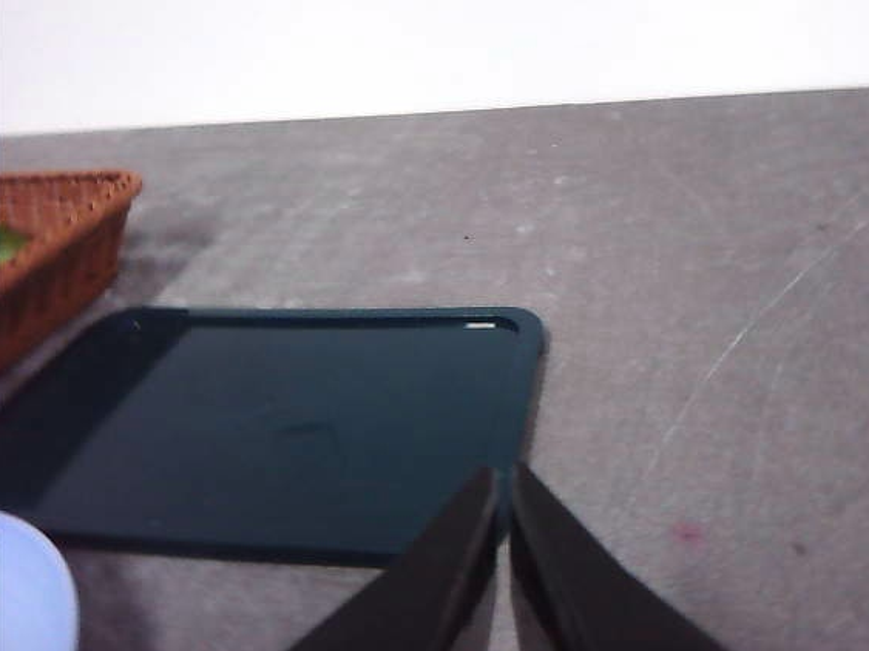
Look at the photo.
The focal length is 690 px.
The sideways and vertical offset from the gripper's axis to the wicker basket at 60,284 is 26.6 cm left and 6.3 cm down.
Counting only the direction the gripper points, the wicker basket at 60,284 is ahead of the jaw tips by 29.9 cm.
